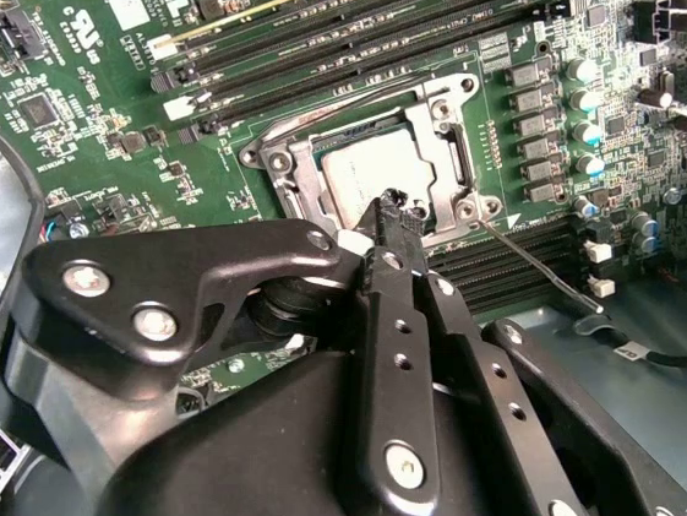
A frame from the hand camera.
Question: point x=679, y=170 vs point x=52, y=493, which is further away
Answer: point x=52, y=493

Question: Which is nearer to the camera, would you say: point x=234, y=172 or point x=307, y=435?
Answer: point x=307, y=435

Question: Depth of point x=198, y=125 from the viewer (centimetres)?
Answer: 18.4

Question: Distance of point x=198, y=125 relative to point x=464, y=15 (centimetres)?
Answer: 10.9

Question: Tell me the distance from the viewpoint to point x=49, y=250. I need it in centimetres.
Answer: 7.5

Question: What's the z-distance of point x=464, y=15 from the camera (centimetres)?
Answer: 18.0

